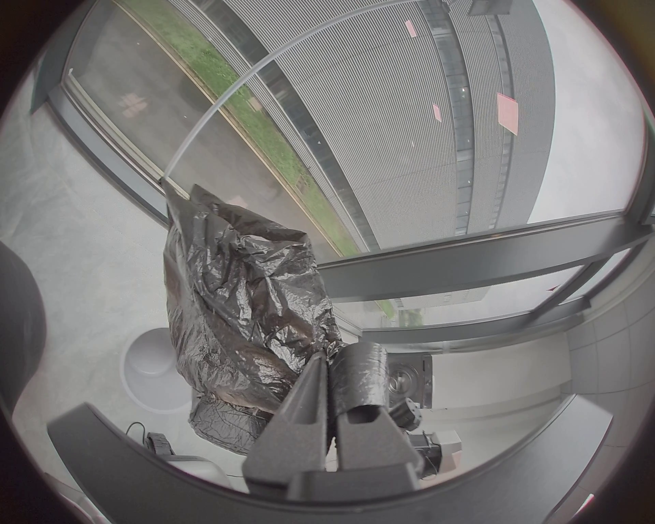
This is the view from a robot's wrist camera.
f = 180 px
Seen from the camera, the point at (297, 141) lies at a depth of 40.3 cm.
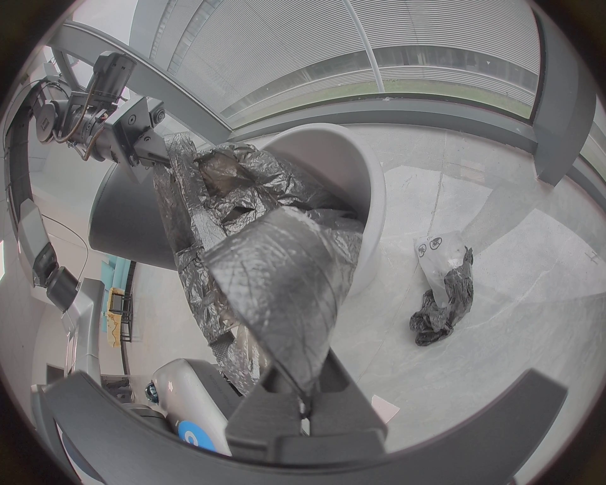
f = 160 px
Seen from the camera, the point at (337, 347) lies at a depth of 29.9 cm.
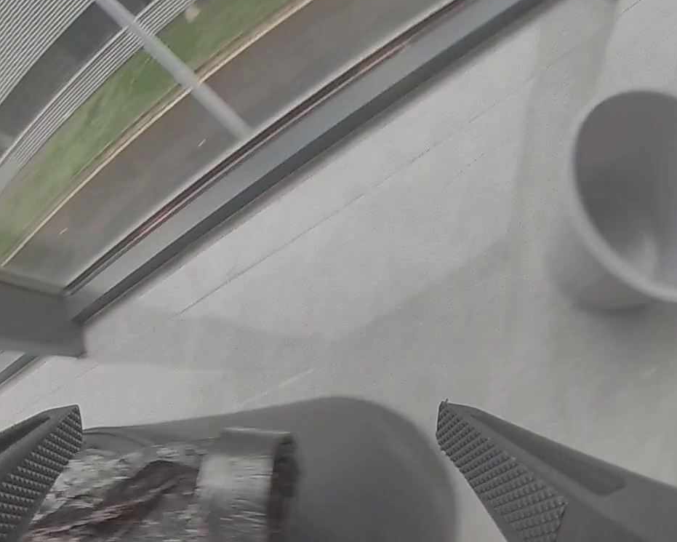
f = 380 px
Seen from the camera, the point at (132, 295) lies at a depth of 71.4 cm.
